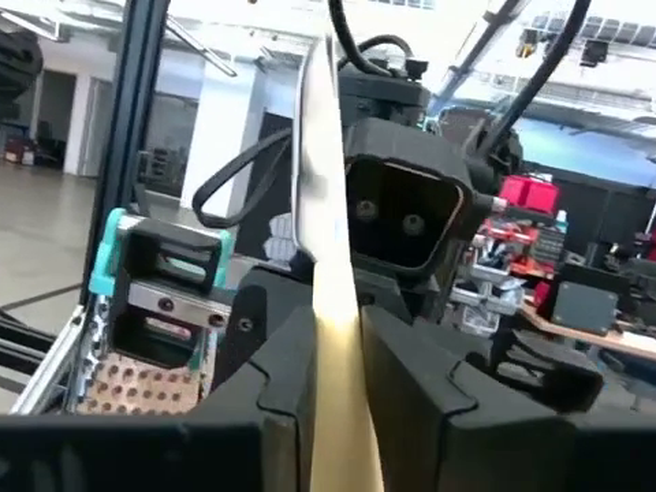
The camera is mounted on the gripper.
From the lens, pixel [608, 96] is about 139.1 in away.
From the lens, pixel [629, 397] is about 114.1 in away.
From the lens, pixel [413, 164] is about 5.7 in away.
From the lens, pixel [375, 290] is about 6.1 in away.
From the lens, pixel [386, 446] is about 3.3 in away.
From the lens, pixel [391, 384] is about 3.2 in away.
